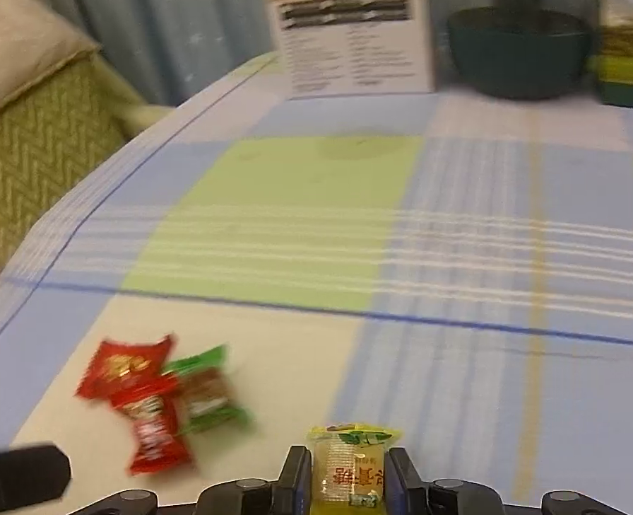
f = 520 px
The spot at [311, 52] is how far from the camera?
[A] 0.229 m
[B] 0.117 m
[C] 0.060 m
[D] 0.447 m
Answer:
D
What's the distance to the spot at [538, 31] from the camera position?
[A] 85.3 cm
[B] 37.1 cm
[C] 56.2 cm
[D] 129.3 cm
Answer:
B
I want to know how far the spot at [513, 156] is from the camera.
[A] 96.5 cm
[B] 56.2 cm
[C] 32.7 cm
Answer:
C
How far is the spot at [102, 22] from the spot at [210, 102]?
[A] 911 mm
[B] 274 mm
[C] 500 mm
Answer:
A
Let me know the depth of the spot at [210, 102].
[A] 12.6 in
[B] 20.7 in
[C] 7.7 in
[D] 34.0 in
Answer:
B
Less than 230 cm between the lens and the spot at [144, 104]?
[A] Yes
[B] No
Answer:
A
